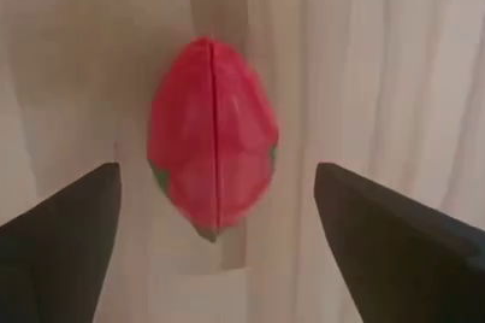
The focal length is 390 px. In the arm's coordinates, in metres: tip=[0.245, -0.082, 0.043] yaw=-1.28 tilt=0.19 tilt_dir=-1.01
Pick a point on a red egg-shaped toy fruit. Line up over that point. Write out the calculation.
Red egg-shaped toy fruit: pixel (212, 141)
Where the gripper would land: (209, 148)
Error right in the picture ≈ 0.002 m
Error up in the picture ≈ 0.002 m
Picture right, in the arm's axes = (cos(yaw), sin(yaw)) = (cos(-1.28), sin(-1.28)) = (0.287, -0.958)
Picture up, in the arm's axes = (-sin(yaw), cos(yaw)) = (0.958, 0.287)
Move = error right · picture right + error up · picture up = 0.002 · (0.287, -0.958) + 0.002 · (0.958, 0.287) = (0.002, -0.001) m
Target = tip + move = (0.245, -0.082) + (0.002, -0.001) = (0.247, -0.083) m
Distance to move = √(0.002² + (-0.001)²) = 0.002 m
Lined up before moving (within 0.02 m)? 0.002 < 0.02, so yes
